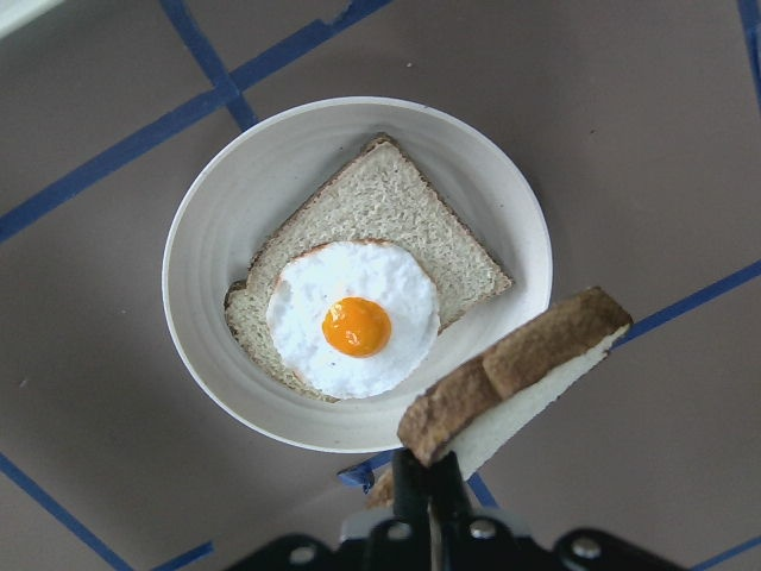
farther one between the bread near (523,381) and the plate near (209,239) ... plate
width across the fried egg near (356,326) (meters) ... 0.089
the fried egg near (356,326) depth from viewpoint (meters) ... 0.282
